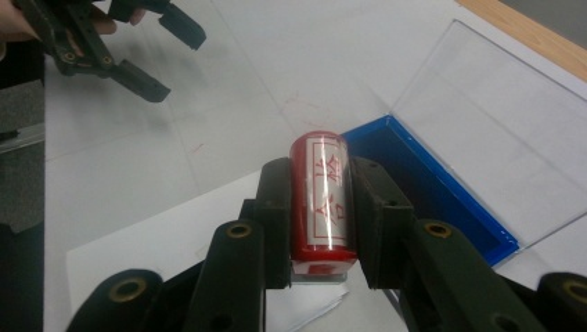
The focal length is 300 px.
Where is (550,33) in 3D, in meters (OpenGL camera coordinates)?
(0.336, 0.173, -0.389)

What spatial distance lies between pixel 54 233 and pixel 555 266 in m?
0.341

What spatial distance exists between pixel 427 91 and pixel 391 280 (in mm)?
263

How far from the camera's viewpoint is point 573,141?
0.257 meters

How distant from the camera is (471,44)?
0.201m

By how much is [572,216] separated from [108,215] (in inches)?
13.31

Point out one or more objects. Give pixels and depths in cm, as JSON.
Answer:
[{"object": "blue ink pad case", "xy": [443, 201], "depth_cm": 20.7}, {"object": "red cylindrical stamp", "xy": [319, 198], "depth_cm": 8.9}, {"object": "white paper sheet", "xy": [172, 228], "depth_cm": 20.6}]

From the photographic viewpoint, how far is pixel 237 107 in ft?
0.924

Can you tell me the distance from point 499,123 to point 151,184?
0.303 meters

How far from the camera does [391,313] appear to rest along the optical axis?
0.591 ft

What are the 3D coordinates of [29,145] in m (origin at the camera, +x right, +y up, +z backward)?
(-1.061, 0.084, -1.204)

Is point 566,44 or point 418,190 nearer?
point 418,190

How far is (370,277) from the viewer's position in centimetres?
7.8

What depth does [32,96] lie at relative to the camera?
1364 millimetres

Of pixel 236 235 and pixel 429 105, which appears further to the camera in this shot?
pixel 429 105

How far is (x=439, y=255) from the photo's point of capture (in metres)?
0.061

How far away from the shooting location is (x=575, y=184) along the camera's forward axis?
0.763 feet

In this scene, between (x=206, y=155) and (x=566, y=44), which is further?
(x=566, y=44)
